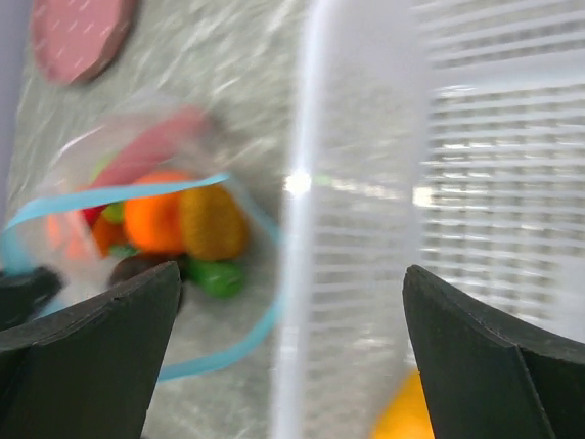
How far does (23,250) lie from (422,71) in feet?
0.844

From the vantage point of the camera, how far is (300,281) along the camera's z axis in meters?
0.204

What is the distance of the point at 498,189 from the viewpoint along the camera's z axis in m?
0.247

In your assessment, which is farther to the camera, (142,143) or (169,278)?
(142,143)

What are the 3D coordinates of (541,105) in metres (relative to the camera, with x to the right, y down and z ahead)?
(0.151, -0.069, 0.238)

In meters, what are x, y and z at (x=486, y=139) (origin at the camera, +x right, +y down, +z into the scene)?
(0.124, -0.051, 0.253)

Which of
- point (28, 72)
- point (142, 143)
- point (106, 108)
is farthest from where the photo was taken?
point (28, 72)

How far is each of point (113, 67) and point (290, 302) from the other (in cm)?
41.1

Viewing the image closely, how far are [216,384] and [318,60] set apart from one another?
11.52 inches

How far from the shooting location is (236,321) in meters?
0.358

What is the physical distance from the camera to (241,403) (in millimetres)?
349

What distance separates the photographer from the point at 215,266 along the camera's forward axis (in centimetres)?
31.8

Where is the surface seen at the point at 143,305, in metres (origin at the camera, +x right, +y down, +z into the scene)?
(-0.045, 0.026, 0.121)

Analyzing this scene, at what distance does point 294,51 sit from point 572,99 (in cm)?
21.1

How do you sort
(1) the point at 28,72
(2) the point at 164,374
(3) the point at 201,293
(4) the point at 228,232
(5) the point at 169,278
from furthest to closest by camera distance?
1. (1) the point at 28,72
2. (3) the point at 201,293
3. (4) the point at 228,232
4. (2) the point at 164,374
5. (5) the point at 169,278

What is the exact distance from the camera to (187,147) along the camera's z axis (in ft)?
1.212

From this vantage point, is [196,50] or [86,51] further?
[86,51]

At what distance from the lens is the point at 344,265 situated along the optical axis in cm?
22.6

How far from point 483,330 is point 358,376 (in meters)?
0.169

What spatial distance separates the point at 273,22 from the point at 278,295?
0.785 feet

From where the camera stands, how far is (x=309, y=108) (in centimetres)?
20.8

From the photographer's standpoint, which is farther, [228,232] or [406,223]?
[228,232]

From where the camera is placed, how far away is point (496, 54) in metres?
0.236
